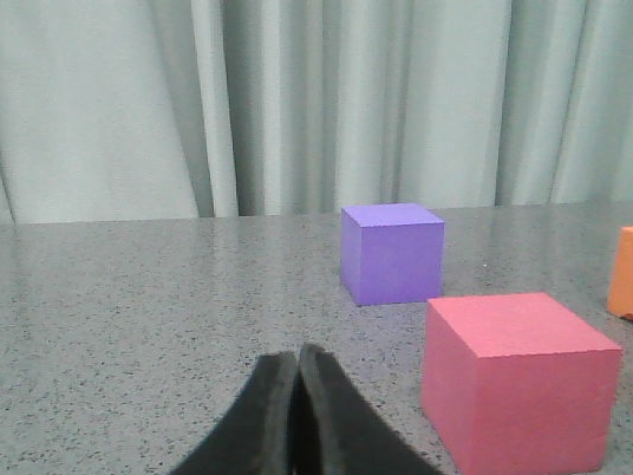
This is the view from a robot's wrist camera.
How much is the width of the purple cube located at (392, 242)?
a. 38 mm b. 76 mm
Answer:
b.
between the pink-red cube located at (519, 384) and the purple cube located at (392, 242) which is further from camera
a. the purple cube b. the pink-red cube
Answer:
a.
